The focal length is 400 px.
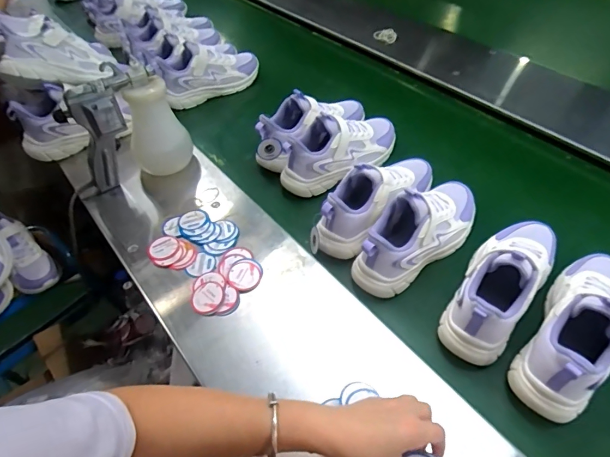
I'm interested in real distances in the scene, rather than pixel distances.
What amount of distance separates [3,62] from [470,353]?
0.87 m

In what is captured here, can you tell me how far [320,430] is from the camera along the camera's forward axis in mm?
366

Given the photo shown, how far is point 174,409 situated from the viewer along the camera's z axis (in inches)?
14.82

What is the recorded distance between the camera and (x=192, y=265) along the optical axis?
61.2cm

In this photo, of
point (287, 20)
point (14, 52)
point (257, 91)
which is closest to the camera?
point (14, 52)

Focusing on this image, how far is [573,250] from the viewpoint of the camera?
0.63 m

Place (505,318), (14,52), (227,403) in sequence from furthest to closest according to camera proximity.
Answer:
(14,52) → (505,318) → (227,403)

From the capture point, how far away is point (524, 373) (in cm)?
48.7

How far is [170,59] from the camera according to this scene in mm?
926

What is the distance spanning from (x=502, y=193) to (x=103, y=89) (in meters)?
0.70

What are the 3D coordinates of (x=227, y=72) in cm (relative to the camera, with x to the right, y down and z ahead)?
(-18.5, -37.0, 95.3)

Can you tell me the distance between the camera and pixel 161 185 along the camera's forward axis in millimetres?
764

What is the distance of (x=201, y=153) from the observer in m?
0.81

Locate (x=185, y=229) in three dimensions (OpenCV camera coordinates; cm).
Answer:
(-19.8, 0.2, 66.3)

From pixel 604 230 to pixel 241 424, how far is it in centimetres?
62.9

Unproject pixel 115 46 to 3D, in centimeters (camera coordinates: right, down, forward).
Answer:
(-51.6, -49.6, 109.2)

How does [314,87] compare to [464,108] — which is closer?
[464,108]

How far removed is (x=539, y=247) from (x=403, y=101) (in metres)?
0.53

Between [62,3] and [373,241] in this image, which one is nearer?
[373,241]

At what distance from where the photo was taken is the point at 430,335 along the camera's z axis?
0.56 metres

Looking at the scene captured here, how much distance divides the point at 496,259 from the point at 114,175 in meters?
0.64

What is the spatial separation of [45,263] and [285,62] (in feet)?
2.55

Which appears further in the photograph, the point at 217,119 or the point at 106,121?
the point at 217,119
